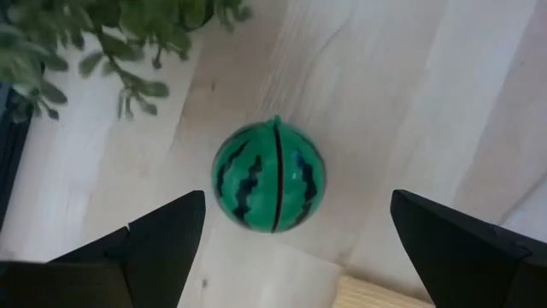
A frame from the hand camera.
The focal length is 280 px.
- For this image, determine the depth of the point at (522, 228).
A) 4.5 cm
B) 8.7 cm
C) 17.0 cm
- C) 17.0 cm
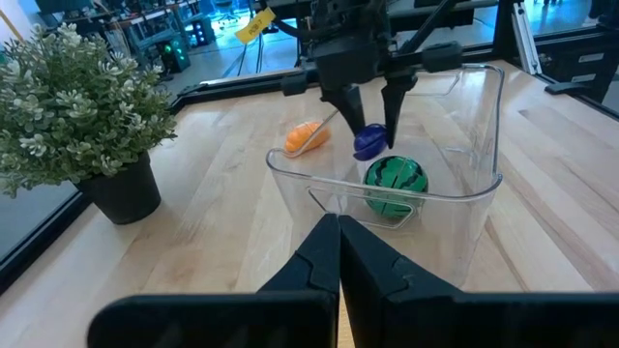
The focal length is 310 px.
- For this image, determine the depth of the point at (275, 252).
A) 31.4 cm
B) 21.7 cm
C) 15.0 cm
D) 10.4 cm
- A) 31.4 cm
